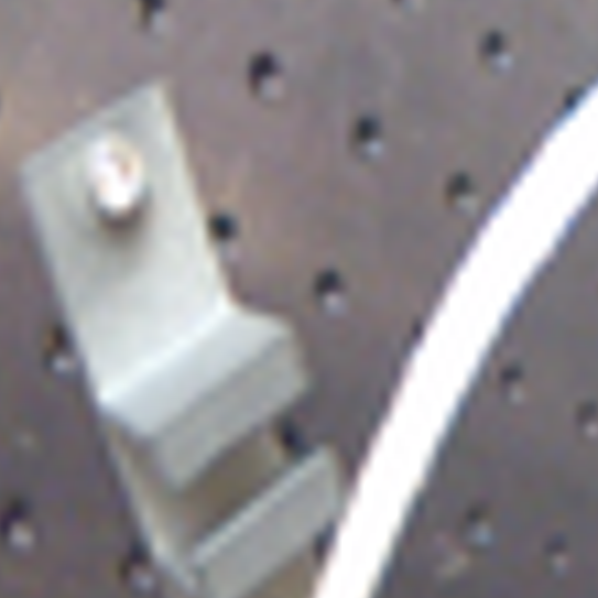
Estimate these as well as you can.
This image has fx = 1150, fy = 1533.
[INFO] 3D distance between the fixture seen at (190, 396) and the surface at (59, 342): 3 cm
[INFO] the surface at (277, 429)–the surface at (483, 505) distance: 5 cm
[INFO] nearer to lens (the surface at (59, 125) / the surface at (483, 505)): The surface at (59, 125)
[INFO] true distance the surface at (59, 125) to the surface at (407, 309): 8 cm
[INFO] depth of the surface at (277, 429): 22 cm
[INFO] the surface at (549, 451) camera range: 25 cm
